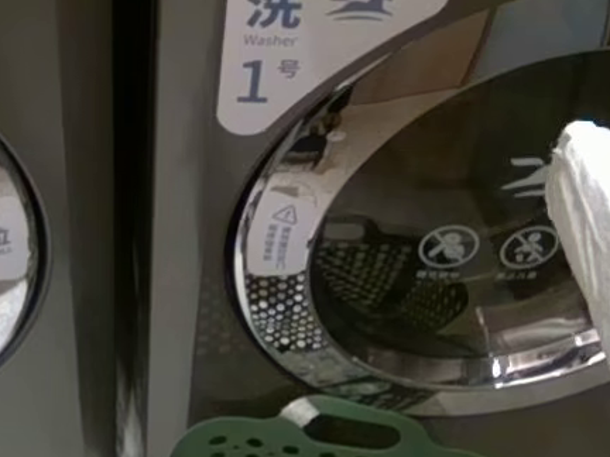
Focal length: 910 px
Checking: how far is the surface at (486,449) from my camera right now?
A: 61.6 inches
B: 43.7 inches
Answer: B
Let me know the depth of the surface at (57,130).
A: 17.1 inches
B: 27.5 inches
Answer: B
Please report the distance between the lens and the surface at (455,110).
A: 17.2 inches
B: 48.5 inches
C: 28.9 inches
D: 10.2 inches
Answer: C
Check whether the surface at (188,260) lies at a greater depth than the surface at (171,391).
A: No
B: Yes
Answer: A
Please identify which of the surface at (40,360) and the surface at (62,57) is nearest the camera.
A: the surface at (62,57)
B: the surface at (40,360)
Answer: A
